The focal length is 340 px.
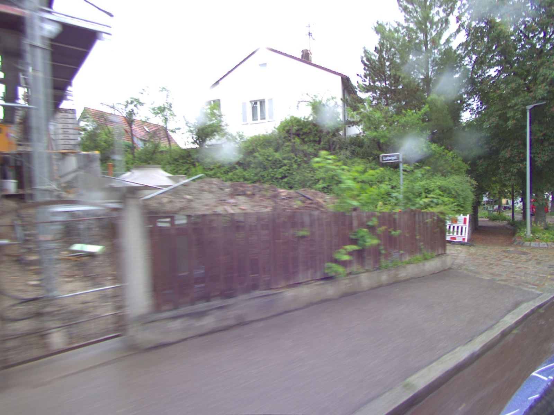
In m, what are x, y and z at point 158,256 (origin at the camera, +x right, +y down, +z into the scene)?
(-1.85, 0.73, 5.31)

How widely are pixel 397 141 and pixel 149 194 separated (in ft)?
37.0

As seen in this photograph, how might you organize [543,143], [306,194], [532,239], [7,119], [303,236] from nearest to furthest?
[303,236] → [306,194] → [7,119] → [532,239] → [543,143]

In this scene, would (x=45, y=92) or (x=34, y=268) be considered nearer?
(x=45, y=92)

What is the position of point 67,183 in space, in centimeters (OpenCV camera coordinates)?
(-668, -74, 1073)

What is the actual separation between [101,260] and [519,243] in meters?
14.5

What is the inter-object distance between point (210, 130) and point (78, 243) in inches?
684

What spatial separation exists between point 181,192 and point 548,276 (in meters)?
7.85

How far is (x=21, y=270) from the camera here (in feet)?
19.3

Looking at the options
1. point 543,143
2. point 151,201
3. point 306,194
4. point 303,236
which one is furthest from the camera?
point 543,143

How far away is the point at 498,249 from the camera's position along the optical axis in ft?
37.4

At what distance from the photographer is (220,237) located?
3649mm

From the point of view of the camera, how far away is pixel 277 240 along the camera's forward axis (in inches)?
194

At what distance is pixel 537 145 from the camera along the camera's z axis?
14.7m

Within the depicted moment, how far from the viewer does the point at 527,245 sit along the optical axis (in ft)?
42.0

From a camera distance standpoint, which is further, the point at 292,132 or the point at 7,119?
the point at 292,132

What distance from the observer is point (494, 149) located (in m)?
16.2

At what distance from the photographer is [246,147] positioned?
1727cm

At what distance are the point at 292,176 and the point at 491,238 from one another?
9.09m

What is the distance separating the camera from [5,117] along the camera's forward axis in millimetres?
10054

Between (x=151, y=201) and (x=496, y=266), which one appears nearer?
(x=151, y=201)

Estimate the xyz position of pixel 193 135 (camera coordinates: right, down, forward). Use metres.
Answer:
(-4.69, -3.91, 19.14)

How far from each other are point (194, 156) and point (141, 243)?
15.8 metres
